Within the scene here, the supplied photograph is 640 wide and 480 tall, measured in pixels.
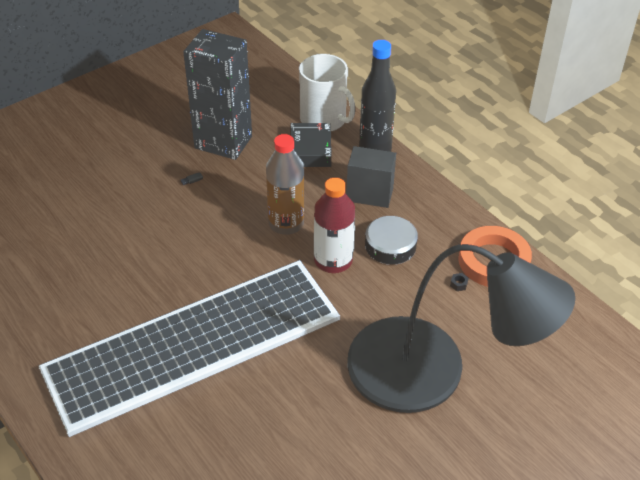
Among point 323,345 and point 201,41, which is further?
point 201,41

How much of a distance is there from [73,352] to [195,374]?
18.8 centimetres

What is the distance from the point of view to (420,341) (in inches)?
56.55

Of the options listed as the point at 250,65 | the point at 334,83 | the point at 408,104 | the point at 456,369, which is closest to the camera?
the point at 456,369

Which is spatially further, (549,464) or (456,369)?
(456,369)

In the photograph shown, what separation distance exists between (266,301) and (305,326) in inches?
3.02

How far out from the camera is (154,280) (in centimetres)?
153.9

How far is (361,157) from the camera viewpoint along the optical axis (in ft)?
5.304

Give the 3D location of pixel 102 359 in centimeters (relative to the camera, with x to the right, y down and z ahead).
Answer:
(-32.0, 17.6, 141.4)

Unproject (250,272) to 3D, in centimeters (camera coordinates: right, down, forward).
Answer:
(-11.2, 5.3, 155.2)

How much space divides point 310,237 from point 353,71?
6.226 feet

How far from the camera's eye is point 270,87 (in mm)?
1883

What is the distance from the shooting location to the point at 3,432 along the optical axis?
93.87 inches

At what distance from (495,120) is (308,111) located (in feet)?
5.205

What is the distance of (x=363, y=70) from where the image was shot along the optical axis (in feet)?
11.183

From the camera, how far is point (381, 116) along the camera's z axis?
166.2 cm

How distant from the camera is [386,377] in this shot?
4.565ft
